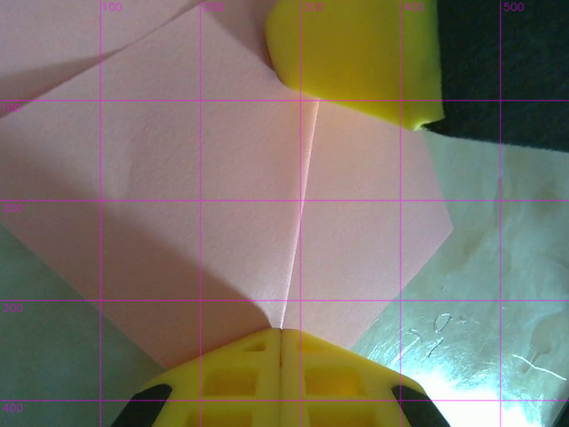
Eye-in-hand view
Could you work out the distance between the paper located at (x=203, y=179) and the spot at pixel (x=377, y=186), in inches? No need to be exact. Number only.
2
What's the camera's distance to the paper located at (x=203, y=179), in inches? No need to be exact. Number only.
3
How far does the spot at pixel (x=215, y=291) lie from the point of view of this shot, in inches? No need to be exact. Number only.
3
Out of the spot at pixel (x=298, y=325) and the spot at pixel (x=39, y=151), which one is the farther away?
spot at pixel (x=298, y=325)
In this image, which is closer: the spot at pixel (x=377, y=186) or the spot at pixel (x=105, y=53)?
spot at pixel (x=105, y=53)
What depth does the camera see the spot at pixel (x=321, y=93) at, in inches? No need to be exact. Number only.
3
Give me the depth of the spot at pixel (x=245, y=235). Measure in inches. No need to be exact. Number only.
3
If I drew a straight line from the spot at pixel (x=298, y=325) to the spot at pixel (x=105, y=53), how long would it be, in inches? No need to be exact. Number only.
3
